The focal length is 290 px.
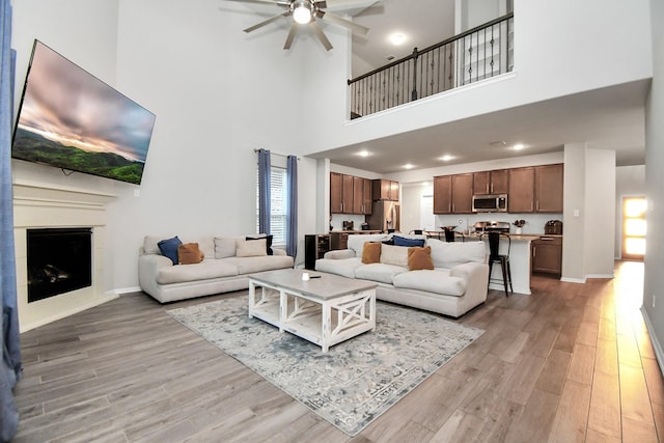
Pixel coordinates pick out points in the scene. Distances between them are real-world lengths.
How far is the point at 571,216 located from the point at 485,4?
433 centimetres

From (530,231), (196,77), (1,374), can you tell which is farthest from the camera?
(530,231)

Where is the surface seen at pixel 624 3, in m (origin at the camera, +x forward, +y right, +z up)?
(3.07, 3.09, 2.30)

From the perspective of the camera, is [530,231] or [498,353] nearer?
[498,353]

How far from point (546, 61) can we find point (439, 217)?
16.2 ft

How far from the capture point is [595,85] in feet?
10.7

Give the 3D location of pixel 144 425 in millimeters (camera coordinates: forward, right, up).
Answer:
(1581, -1019, -1112)

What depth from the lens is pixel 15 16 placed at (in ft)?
9.45

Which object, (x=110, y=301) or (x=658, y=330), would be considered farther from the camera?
(x=110, y=301)

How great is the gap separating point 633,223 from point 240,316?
12.0 m

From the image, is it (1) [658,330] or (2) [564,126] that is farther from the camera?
(2) [564,126]

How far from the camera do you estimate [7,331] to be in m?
1.89

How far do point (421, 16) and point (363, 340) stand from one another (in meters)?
6.81

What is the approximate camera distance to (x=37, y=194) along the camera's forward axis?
10.1ft

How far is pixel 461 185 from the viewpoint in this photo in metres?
7.45

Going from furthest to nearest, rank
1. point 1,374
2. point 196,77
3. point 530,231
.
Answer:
point 530,231
point 196,77
point 1,374

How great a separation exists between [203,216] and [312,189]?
2737mm

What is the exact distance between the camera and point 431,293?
3.48 metres

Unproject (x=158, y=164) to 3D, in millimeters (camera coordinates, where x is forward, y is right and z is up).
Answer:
(4766, -2849, 935)

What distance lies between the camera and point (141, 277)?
4.38 metres

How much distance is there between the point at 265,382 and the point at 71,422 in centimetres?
106

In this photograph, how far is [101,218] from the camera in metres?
4.04

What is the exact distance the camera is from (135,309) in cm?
362
